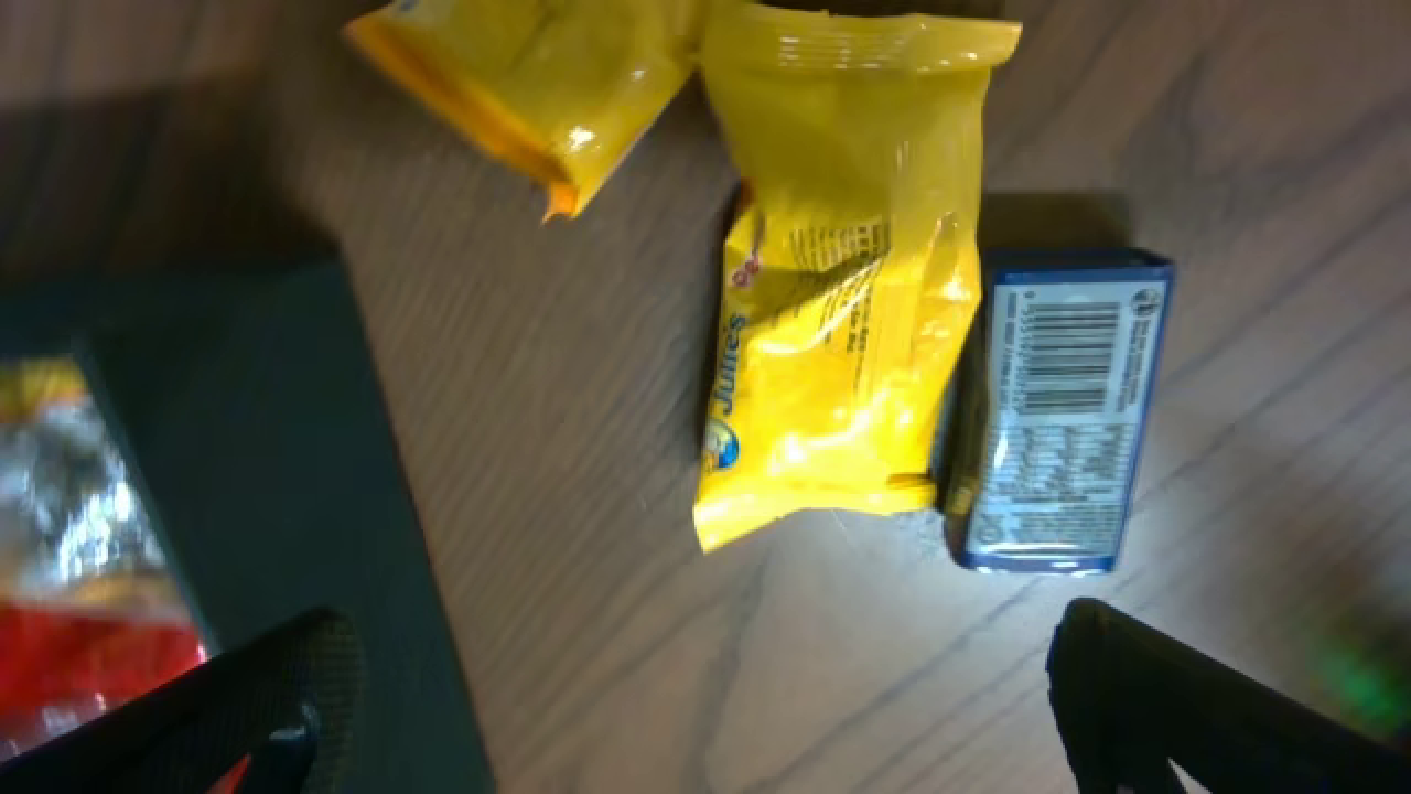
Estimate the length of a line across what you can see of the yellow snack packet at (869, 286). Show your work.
Physical span ≈ 5.5 cm
Endpoints: (723, 276), (980, 295)
Span in the image = √((980 - 723)² + (295 - 276)²) = 258 px
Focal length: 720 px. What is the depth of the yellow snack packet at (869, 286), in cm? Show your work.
Depth = focal length · physical span / span in the image = 720 · 5.5 / 258 = 15.3 cm
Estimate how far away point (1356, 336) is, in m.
0.17
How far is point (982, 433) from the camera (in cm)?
16.5
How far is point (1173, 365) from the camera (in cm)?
17.5
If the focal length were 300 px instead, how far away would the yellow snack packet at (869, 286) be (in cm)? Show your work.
Depth = focal length · physical span / span in the image = 300 · 5.5 / 258 = 6.4 cm
